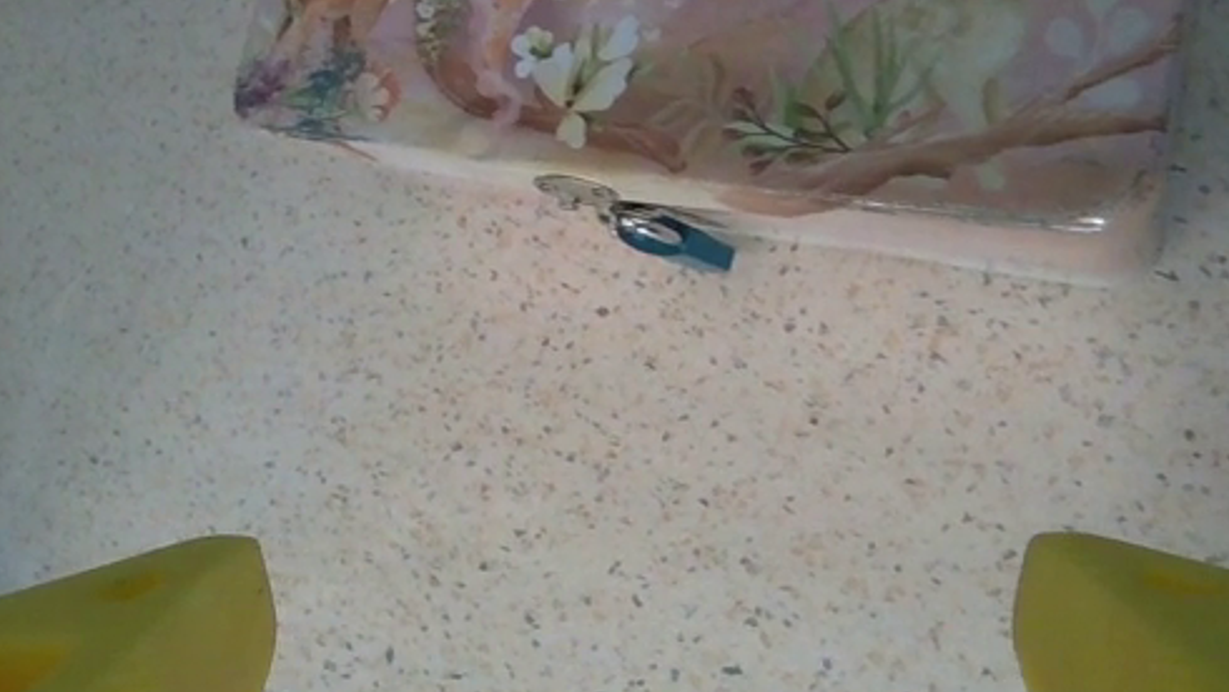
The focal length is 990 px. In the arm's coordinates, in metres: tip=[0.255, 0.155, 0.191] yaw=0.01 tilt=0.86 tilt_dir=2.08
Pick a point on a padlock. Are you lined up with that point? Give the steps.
Padlock: at (675, 236)
Where the gripper would land if lowered straight down: (992, 524)
Offset right in the image ≈ -0.066 m
Offset up in the image ≈ 0.074 m
Image right, in the arm's axes = (cos(yaw), sin(yaw)) = (cos(0.01), sin(0.01)) = (1.000, 0.010)
Image up, in the arm's axes = (-sin(yaw), cos(yaw)) = (-0.010, 1.000)
Move = offset right * image right + offset up * image up = -0.066 * (1.000, 0.010) + 0.074 * (-0.010, 1.000) = (-0.067, 0.073) m
Target = tip + move = (0.255, 0.155) + (-0.067, 0.073) = (0.188, 0.228) m
Distance to move = sqrt((-0.067)^2 + 0.073^2) = 0.099 m
Lined up (within 0.02 m)? 0.099 >= 0.02, so no
